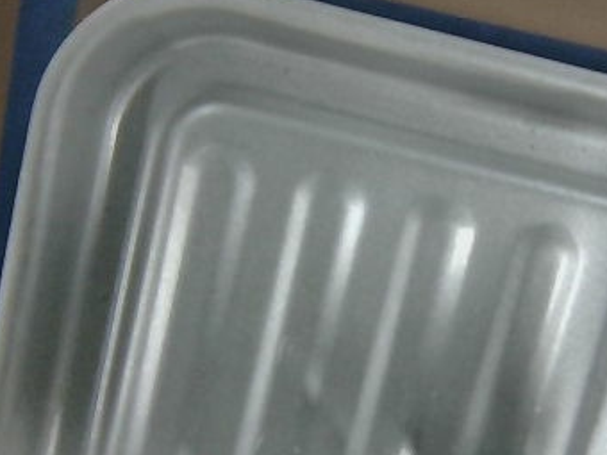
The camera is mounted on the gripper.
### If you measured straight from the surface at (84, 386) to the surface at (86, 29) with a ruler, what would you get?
6.4 cm

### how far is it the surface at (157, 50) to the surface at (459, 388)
8.0 cm

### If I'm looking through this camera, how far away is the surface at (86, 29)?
13.9 cm

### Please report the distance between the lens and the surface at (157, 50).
14.6 cm

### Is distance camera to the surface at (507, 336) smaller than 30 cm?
Yes

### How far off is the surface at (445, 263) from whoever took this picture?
14.8 cm

